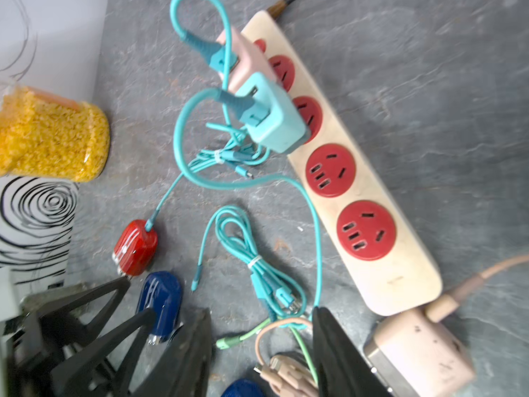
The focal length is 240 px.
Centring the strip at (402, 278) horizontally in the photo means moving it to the left.
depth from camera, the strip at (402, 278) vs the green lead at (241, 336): closer
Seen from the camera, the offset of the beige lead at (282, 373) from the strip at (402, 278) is 3 in to the left, 3 in down and 2 in forward.
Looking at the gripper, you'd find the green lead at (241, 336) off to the left in this shot.
